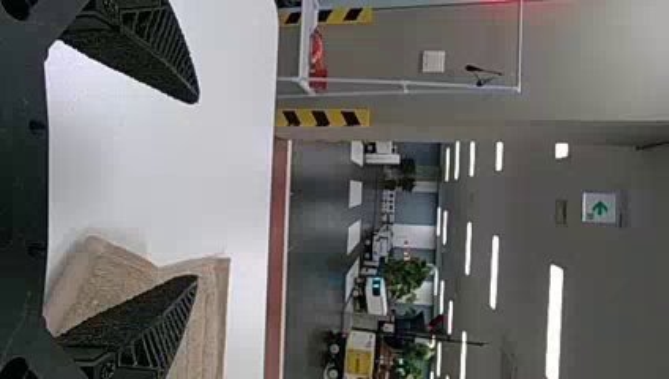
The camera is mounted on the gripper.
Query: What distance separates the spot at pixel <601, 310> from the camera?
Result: 9.2 feet.
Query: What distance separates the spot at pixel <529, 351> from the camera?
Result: 14.1 feet.
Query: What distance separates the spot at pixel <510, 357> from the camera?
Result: 16.3 feet.
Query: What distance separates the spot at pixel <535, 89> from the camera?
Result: 6.1 feet.
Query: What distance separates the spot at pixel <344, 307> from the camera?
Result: 21.6 feet.
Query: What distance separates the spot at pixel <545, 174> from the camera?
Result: 13.4 feet.
